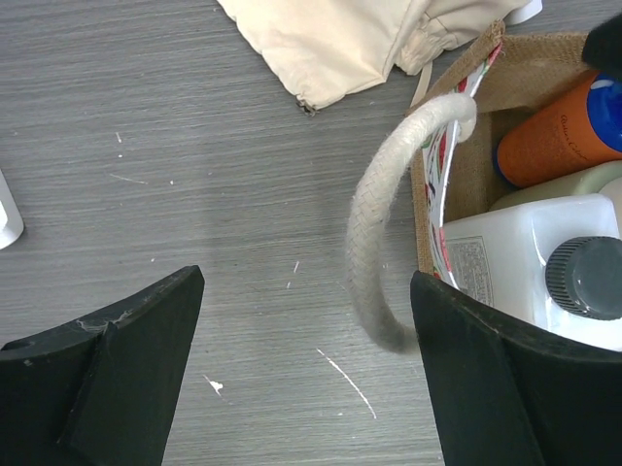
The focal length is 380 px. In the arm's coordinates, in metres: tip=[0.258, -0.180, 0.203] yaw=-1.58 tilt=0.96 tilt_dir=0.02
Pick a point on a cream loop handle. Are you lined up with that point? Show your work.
Cream loop handle: at (376, 189)
Spot straight below the gripper: (314, 271)
Gap right in the picture ≈ 0.024 m
Gap up in the picture ≈ 0.029 m
Picture right, in the arm's axes = (cos(yaw), sin(yaw)) = (cos(-1.58), sin(-1.58)) = (-0.009, -1.000)
Picture up, in the arm's axes = (-sin(yaw), cos(yaw)) = (1.000, -0.009)
Move = gap right · picture right + gap up · picture up = 0.024 · (-0.009, -1.000) + 0.029 · (1.000, -0.009) = (0.029, -0.024) m
Target = tip + move = (0.258, -0.180) + (0.029, -0.024) = (0.287, -0.204) m
Distance to move = √(0.029² + (-0.024)²) = 0.038 m
Lined up (within 0.02 m)? 0.038 ≥ 0.02, so no
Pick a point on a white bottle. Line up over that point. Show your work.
White bottle: at (536, 261)
Spot straight below the gripper: (314, 271)
Gap right in the picture ≈ 0.106 m
Gap up in the picture ≈ 0.008 m
Picture right, in the arm's axes = (cos(yaw), sin(yaw)) = (cos(-1.58), sin(-1.58)) = (-0.009, -1.000)
Picture up, in the arm's axes = (-sin(yaw), cos(yaw)) = (1.000, -0.009)
Move = gap right · picture right + gap up · picture up = 0.106 · (-0.009, -1.000) + 0.008 · (1.000, -0.009) = (0.007, -0.106) m
Target = tip + move = (0.258, -0.180) + (0.007, -0.106) = (0.265, -0.286) m
Distance to move = √(0.007² + (-0.106)²) = 0.106 m
Lined up before moving (within 0.02 m)? 0.106 ≥ 0.02, so no
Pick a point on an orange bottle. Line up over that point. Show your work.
Orange bottle: at (573, 135)
Spot straight below the gripper: (314, 271)
Gap right in the picture ≈ 0.156 m
Gap up in the picture ≈ 0.084 m
Picture right, in the arm's axes = (cos(yaw), sin(yaw)) = (cos(-1.58), sin(-1.58)) = (-0.009, -1.000)
Picture up, in the arm's axes = (-sin(yaw), cos(yaw)) = (1.000, -0.009)
Move = gap right · picture right + gap up · picture up = 0.156 · (-0.009, -1.000) + 0.084 · (1.000, -0.009) = (0.083, -0.157) m
Target = tip + move = (0.258, -0.180) + (0.083, -0.157) = (0.341, -0.337) m
Distance to move = √(0.083² + (-0.157)²) = 0.178 m
Lined up before moving (within 0.02 m)? 0.178 ≥ 0.02, so no
